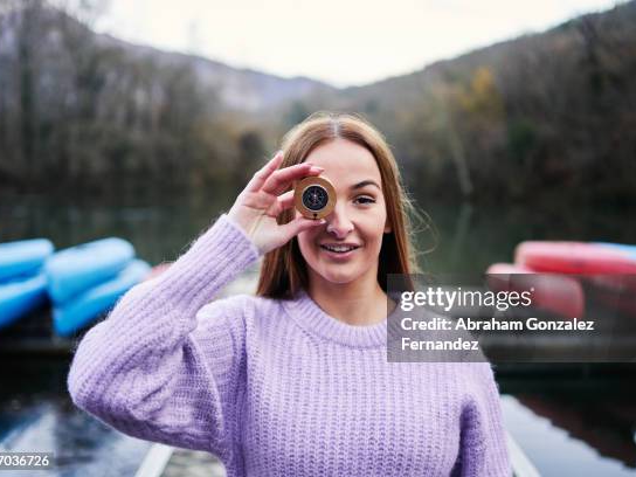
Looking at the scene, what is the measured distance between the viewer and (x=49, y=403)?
326cm

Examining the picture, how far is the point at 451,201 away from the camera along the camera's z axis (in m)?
24.0

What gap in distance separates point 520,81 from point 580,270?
810 inches

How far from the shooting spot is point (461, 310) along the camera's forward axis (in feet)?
4.40

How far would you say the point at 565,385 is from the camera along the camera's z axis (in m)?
3.68

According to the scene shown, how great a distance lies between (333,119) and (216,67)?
27.7 metres

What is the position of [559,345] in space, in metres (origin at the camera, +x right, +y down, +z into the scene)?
(1.55, 0.68, 3.73)

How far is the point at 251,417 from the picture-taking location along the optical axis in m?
0.98

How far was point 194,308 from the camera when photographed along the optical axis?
0.93 m

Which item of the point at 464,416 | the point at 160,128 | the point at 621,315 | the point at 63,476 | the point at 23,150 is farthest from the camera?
the point at 160,128

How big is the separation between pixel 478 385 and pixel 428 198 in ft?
78.9

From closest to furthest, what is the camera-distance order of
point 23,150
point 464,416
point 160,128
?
1. point 464,416
2. point 23,150
3. point 160,128

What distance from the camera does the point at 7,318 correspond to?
3.84 meters

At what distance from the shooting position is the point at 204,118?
85.5ft

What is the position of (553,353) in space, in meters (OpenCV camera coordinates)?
(1.47, 0.72, 3.65)

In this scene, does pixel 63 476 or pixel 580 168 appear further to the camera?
pixel 580 168

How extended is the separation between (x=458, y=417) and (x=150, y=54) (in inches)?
1031

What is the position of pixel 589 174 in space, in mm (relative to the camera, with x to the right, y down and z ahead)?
(9195, -2156, 19724)

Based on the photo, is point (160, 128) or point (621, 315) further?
point (160, 128)

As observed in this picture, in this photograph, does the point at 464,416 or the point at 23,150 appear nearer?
the point at 464,416

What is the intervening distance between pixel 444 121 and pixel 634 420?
77.0 ft

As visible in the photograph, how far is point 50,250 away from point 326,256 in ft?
15.1

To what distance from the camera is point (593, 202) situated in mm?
19411
